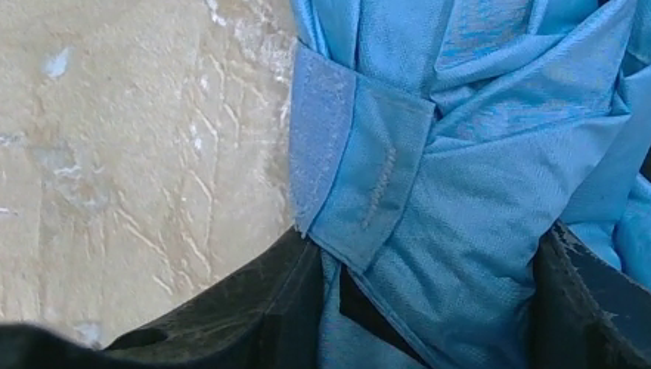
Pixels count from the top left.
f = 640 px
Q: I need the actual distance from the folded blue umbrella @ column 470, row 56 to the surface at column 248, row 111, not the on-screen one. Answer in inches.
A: 3.3
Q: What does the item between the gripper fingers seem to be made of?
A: Thin woven fabric
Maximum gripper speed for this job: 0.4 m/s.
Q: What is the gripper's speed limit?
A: 0.4 m/s
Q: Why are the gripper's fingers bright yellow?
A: They aren't; they're black
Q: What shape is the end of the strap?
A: Roughly rectangular, with straight edges
